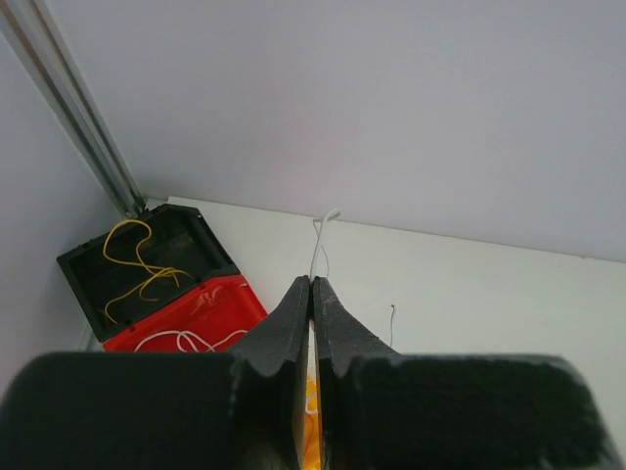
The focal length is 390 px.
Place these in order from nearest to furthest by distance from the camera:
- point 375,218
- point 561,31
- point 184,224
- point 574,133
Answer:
1. point 561,31
2. point 574,133
3. point 184,224
4. point 375,218

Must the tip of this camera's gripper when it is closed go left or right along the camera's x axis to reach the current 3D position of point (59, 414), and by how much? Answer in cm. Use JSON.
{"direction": "left", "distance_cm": 1.9}

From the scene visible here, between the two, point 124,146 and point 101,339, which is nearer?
point 101,339

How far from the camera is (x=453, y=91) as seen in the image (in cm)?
36.8

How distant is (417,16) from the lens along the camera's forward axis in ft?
1.000

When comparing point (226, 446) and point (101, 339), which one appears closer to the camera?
point (226, 446)

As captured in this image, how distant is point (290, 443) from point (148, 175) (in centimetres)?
55.0

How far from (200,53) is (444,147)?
0.278 meters

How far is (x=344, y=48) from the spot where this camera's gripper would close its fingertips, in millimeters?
267

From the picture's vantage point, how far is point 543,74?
1.125 ft

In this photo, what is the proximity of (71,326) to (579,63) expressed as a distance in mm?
632

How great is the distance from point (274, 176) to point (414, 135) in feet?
0.634

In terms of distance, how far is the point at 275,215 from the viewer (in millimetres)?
602

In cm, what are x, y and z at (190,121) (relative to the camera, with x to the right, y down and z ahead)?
(-14.3, -13.6, 43.7)

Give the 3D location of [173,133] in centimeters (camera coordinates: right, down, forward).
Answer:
(-17.0, -12.9, 45.9)

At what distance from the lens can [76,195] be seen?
1.534 feet

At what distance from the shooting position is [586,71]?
13.24 inches

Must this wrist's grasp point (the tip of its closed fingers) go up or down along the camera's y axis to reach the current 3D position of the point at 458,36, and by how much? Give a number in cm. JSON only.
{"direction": "up", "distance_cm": 18.7}

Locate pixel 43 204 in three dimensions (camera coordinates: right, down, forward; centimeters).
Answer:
(-29.1, -4.0, 40.6)

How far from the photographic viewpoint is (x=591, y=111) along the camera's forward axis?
37.5cm

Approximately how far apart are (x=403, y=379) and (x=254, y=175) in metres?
0.510

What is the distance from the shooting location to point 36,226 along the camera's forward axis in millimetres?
400

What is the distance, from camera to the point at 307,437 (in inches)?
4.51

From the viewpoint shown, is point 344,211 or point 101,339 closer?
point 101,339

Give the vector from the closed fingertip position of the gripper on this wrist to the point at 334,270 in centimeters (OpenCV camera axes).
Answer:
(2.9, 2.7, 42.7)

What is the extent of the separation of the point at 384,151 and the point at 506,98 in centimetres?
13.8

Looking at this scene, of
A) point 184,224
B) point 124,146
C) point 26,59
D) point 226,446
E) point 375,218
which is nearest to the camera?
point 226,446
